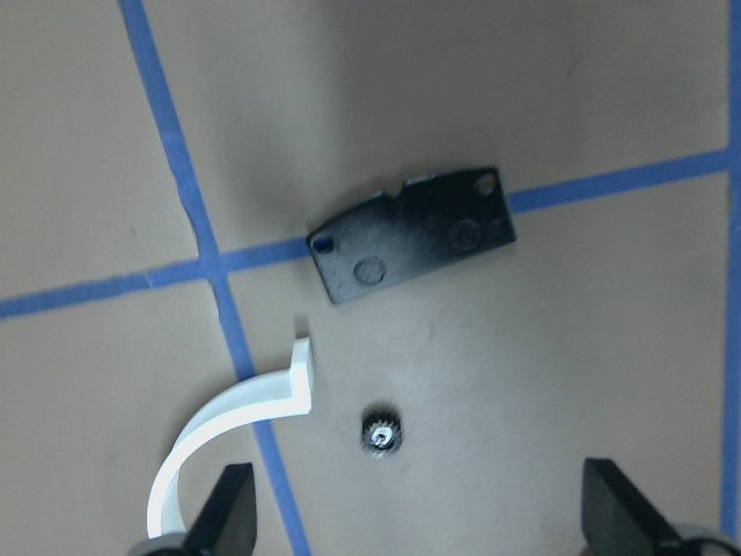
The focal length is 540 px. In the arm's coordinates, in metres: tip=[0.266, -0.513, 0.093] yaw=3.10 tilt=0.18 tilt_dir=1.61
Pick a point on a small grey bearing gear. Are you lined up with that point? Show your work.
Small grey bearing gear: pixel (382, 425)
Where the gripper would land: (396, 333)
Error right in the picture: about -0.007 m
Error up in the picture: about -0.047 m
Picture right, in the arm's axes = (cos(yaw), sin(yaw)) = (cos(3.10), sin(3.10)) = (-0.999, 0.042)
Picture up, in the arm's axes = (-sin(yaw), cos(yaw)) = (-0.042, -0.999)
Move = error right * picture right + error up * picture up = -0.007 * (-0.999, 0.042) + (-0.047) * (-0.042, -0.999) = (0.009, 0.047) m
Target = tip + move = (0.266, -0.513) + (0.009, 0.047) = (0.275, -0.466) m
Length of the move = sqrt(0.009^2 + 0.047^2) = 0.048 m
Lined up (within 0.02 m)? 0.048 >= 0.02, so no
